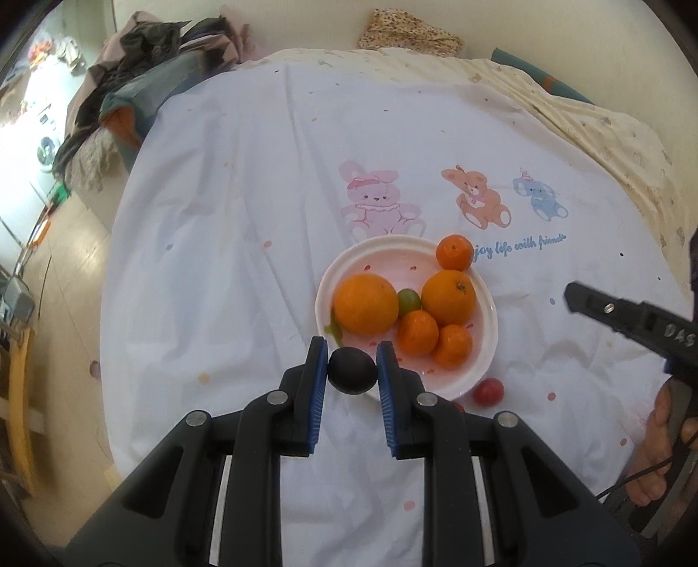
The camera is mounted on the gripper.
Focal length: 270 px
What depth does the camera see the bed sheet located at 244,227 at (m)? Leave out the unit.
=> 0.314
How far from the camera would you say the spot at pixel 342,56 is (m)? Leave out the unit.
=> 0.720
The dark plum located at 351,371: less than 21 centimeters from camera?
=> yes
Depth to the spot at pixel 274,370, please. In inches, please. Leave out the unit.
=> 9.2
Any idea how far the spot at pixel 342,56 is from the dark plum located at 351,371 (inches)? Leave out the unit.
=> 40.9
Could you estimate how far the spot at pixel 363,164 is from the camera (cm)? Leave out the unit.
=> 41.0
